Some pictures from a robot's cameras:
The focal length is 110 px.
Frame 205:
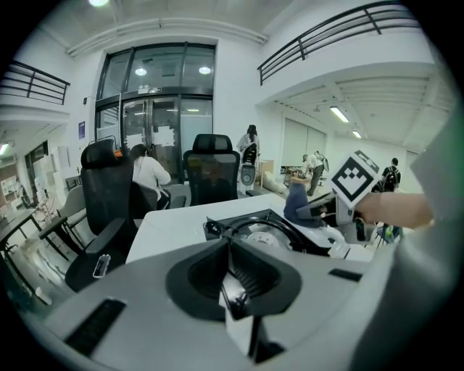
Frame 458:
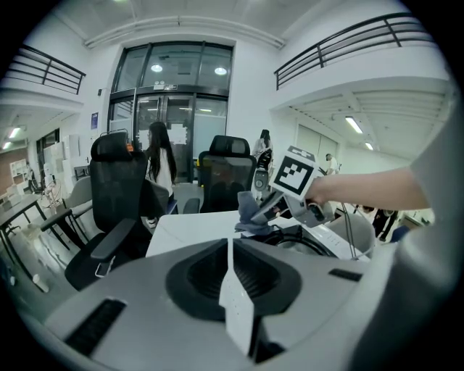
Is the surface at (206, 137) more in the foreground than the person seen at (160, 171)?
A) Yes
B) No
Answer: B
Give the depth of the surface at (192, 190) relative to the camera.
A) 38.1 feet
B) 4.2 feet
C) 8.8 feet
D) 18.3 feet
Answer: C
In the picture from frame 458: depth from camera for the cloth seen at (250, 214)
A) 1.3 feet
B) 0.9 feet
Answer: B
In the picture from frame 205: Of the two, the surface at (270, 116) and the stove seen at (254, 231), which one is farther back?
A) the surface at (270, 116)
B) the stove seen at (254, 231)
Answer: A
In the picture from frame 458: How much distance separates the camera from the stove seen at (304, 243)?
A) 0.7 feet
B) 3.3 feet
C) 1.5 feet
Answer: A
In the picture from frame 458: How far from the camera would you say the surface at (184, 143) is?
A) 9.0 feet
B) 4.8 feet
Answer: A
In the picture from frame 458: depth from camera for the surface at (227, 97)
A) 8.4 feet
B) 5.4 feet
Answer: A
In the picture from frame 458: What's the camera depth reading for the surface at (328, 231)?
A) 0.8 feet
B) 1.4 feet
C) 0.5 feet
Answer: A
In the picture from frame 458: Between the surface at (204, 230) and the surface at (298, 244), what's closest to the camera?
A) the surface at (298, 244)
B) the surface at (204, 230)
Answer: A
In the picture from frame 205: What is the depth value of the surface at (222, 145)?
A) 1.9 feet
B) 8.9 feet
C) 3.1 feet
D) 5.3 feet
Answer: C
